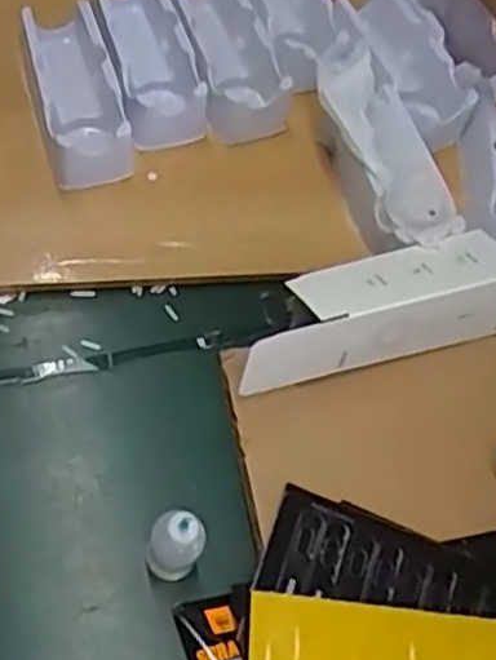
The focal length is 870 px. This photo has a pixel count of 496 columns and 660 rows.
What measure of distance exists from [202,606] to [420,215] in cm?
34.6

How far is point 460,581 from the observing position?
612 mm

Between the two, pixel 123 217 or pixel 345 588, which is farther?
pixel 123 217

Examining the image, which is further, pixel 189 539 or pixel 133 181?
pixel 133 181

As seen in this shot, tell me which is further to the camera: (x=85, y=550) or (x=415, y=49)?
(x=415, y=49)

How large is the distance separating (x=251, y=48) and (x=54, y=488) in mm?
452

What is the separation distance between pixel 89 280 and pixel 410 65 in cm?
39.7

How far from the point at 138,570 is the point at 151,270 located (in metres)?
0.241

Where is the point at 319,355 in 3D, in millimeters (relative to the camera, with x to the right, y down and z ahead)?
(51, 19, 635)

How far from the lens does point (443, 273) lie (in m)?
0.679

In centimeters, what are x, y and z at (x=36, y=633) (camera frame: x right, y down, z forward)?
(-14.2, 20.4, 57.5)

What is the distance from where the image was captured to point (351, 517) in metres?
0.615

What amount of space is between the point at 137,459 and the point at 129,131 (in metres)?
0.270

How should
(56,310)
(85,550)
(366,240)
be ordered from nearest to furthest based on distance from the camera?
(85,550), (56,310), (366,240)

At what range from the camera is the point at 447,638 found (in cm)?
59.7

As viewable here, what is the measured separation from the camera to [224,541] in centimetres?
62.5

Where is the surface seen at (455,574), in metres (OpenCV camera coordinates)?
(0.140, 0.167, 0.614)

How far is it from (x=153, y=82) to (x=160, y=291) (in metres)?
0.206

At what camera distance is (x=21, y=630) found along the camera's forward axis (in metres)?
0.573

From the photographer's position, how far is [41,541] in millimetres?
604

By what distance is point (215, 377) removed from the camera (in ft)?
2.233

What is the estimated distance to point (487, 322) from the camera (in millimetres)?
702

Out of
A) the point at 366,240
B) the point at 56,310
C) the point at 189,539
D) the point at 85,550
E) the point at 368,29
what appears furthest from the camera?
the point at 368,29
